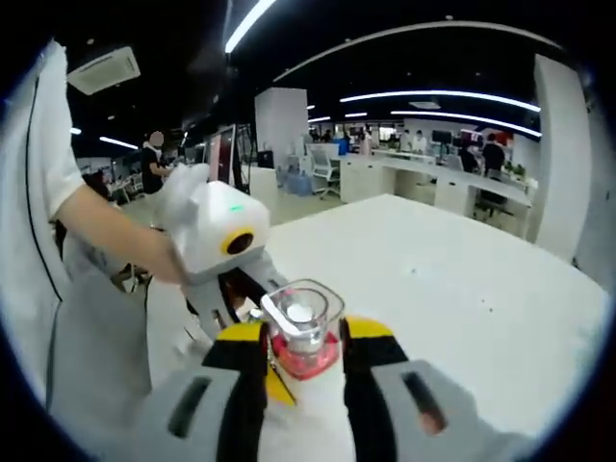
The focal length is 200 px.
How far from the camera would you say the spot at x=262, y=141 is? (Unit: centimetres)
444.4 cm.
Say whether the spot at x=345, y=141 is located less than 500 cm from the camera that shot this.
Yes.
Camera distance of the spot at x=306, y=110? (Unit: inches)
173.6 in.
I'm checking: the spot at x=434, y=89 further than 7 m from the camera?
No.
